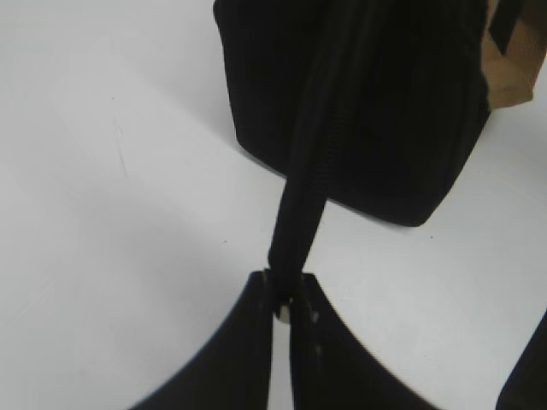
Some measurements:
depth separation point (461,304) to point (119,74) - 104mm.
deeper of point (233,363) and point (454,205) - Point (454,205).
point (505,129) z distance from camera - 321mm.
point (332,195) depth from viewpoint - 310mm.
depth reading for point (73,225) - 352mm.
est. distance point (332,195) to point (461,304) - 114mm.
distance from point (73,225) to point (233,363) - 320mm.
